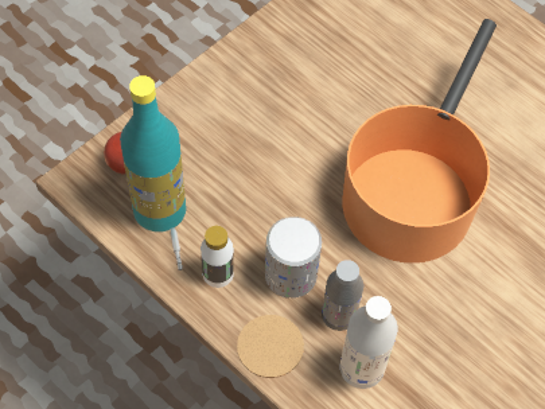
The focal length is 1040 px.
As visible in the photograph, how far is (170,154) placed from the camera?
135.3 cm

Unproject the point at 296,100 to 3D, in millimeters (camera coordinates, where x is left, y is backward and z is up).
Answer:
(-38, -1629, 163)

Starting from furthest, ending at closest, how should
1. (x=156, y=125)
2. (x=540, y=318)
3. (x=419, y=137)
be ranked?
(x=419, y=137), (x=540, y=318), (x=156, y=125)

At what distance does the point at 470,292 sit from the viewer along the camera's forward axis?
4.828 feet

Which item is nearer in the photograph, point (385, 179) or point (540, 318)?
point (540, 318)

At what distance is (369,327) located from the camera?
4.130ft

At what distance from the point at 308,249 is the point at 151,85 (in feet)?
0.986

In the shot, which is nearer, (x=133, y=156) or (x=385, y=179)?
(x=133, y=156)

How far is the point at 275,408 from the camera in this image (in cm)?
139.8

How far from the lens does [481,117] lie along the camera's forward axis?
5.322 feet

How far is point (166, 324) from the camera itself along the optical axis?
2.122 meters

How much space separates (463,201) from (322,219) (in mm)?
214

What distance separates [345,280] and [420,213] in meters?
0.255

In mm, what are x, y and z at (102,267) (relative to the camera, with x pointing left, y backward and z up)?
(350, -2183, -129)

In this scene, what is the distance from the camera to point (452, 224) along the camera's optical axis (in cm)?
140.4

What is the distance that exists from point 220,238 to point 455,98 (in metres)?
0.404

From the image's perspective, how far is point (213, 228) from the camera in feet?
4.541
